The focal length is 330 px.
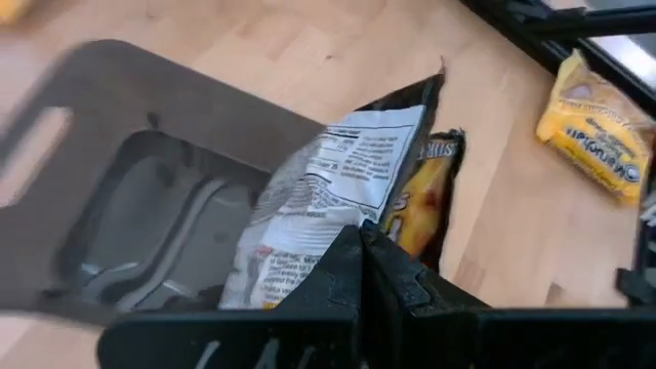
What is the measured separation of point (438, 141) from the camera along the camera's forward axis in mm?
160

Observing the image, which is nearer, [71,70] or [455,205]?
[71,70]

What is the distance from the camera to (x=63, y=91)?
190 mm

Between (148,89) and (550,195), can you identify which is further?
(550,195)

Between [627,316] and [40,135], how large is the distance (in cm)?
29.8

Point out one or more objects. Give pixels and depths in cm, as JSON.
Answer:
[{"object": "grey tray", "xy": [122, 195], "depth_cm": 22.5}, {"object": "noodle packet", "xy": [319, 205], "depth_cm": 12.1}]

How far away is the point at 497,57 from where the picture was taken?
385 millimetres

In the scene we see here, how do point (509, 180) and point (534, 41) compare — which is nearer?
point (509, 180)

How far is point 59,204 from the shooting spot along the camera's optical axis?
21.2 centimetres

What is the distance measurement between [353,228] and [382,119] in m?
0.048

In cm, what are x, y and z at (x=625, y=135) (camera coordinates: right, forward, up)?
(32.1, 35.7, 5.7)

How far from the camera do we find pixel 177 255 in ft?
0.733

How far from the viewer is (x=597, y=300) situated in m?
0.319

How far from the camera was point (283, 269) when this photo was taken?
115mm

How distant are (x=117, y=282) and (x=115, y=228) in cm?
3.5

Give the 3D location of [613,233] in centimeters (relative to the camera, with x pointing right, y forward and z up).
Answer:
(30.5, 35.4, -4.9)

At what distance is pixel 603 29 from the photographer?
34.2 centimetres

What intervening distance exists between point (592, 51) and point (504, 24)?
120 millimetres
